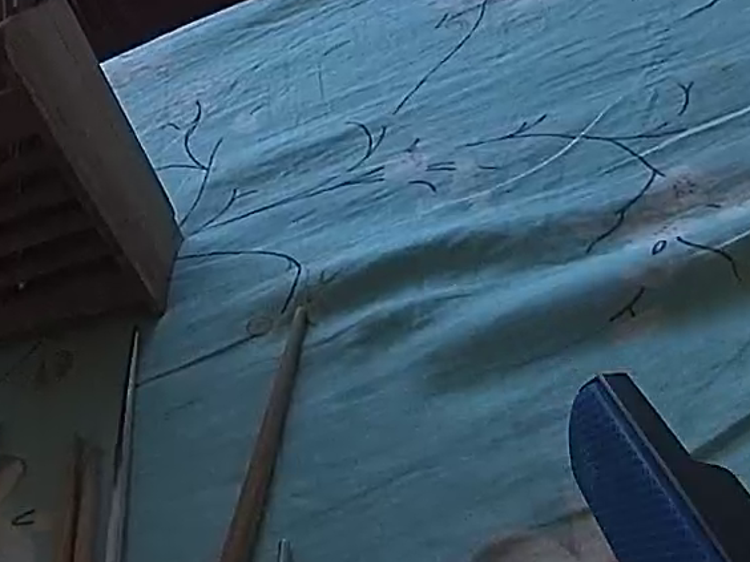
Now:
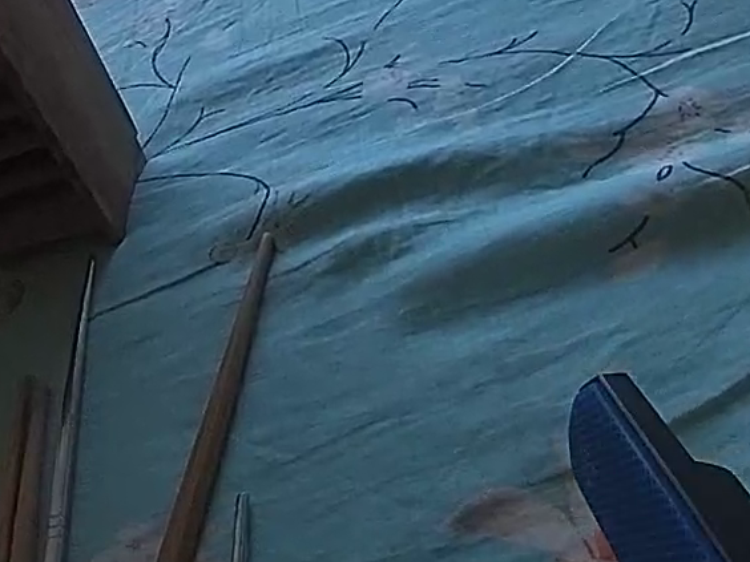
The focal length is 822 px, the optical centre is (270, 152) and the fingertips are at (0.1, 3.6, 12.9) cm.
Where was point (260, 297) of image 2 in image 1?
[295, 365]
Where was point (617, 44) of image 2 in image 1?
[619, 126]
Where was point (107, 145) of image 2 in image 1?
[148, 225]
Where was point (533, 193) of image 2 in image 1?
[542, 268]
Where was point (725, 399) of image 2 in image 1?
[711, 447]
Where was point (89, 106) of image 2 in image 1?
[131, 189]
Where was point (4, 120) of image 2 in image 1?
[55, 203]
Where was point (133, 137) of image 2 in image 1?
[171, 217]
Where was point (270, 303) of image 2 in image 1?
[304, 371]
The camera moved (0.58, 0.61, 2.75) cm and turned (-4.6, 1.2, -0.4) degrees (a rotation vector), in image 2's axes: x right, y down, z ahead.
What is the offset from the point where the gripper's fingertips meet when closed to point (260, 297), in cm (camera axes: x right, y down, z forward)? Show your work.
Match in image 1: (295, 365)
Lens distortion: too large to triangulate
Estimated depth ≈ 26.2 cm
Right of the camera = (x − centre x) × depth / focal length = (260 − 270) × 26.2 / 822 = -0.3 cm
Down from the camera = (y − centre y) × depth / focal length = (297 − 152) × 26.2 / 822 = 4.6 cm
Offset = (right, down, depth) − fingertips = (-0.3, 4.6, 26.2) − (0.1, 3.6, 12.9) = (-0.4, 1.0, 13.3) cm
Between the fingers? no
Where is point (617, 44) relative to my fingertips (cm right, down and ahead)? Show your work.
Match in image 1: (619, 126)
Lens distortion: too large to triangulate
Estimated depth ≈ 29.1 cm
Right of the camera ≈ 13.2 cm
Down from the camera ≈ -4.1 cm
Offset = (right, down, depth) − fingertips = (13.2, -4.1, 29.1) − (0.1, 3.6, 12.9) = (13.1, -7.7, 16.2) cm
Between the fingers? no
